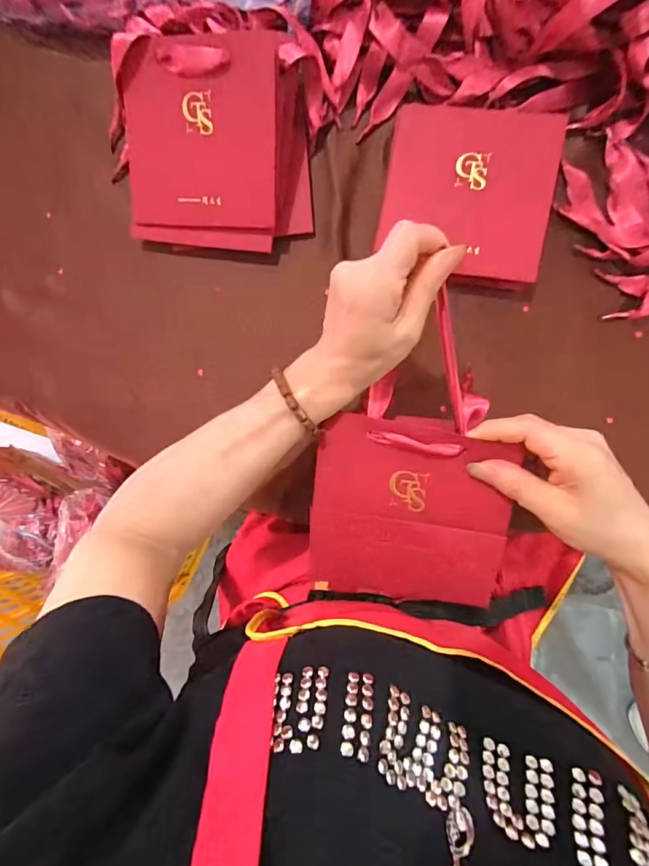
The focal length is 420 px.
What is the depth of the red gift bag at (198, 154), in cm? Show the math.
Edges: (198, 35), (198, 247)
Physical size ≈ 18.8 cm
Apparent size = 247 − 35 = 212 px
Distance = focal length × physical size / apparent size = 420 × 18.8 / 212 = 37.2 cm
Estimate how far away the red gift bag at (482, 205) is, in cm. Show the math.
Edges: (490, 109), (461, 277)
Physical size ≈ 15.2 cm
Apparent size = √((490 − 461)² + (277 − 109)²) = 170 px
Distance = focal length × physical size / apparent size = 420 × 15.2 / 170 = 37.6 cm
